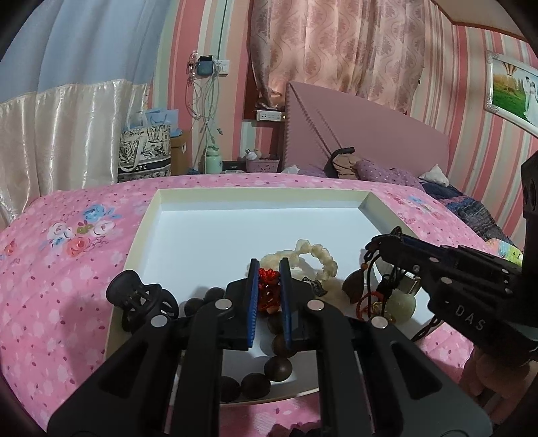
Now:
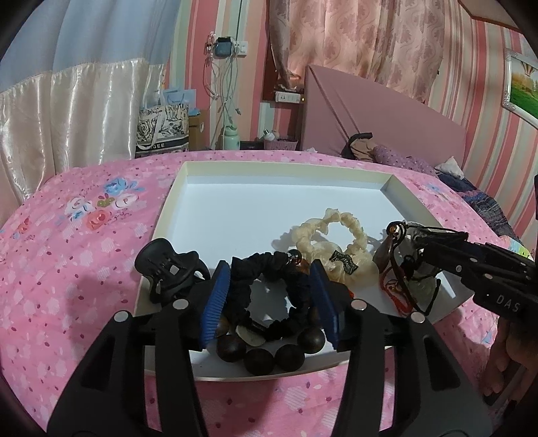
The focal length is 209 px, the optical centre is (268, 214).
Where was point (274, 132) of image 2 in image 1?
[256, 151]
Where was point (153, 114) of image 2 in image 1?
[135, 136]
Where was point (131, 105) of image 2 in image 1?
[113, 127]
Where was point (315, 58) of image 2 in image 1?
[296, 75]
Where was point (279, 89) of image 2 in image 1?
[260, 107]
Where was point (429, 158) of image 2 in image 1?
[413, 168]
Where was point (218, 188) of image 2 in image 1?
[191, 214]
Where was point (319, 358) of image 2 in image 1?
[286, 386]
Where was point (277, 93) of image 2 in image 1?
[259, 112]
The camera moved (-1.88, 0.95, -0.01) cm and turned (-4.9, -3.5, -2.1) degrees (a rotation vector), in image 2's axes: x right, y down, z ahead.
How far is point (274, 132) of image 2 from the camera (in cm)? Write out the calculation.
Same point in image 1: (256, 151)
Lens distortion: too large to triangulate
Depth ≈ 118.4 cm
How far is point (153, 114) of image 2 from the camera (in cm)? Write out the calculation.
Same point in image 1: (135, 136)
Lens distortion: too large to triangulate
Depth ≈ 62.0 cm
